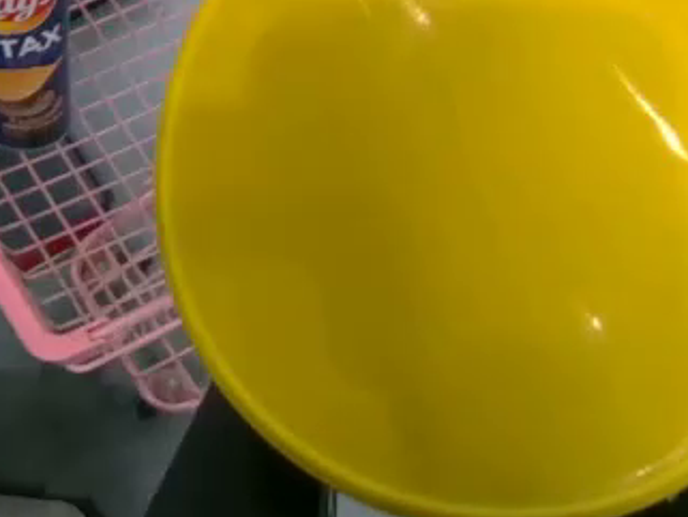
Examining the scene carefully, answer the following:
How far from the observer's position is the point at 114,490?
1.06 meters

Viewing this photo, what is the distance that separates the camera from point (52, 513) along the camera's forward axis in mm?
913

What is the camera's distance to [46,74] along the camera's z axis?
481mm

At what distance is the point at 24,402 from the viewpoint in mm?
1069

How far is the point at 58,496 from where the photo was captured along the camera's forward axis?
3.442 ft
